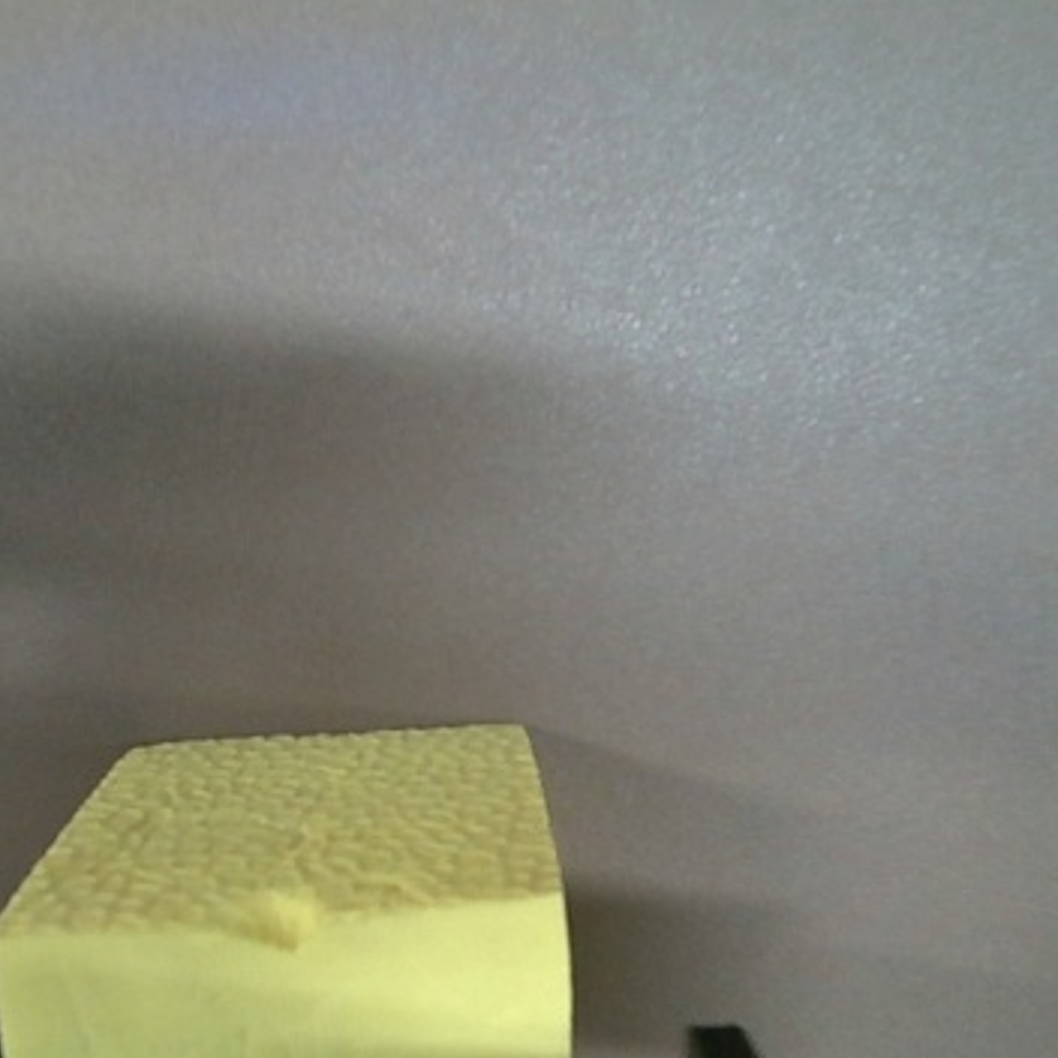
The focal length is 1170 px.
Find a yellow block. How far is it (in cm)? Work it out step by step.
Position in the image: (284, 990)
Endpoints: (5, 1044), (570, 1034)
Size in the image = sqrt((570 - 5)^2 + (1044 - 1034)^2) = 565 px
True size: about 5.4 cm
Distance = focal length * true size / size in the image = 1170 * 5.4 / 565 = 11.2 cm
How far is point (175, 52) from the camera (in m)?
0.146
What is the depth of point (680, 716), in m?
0.166
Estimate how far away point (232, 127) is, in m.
0.148
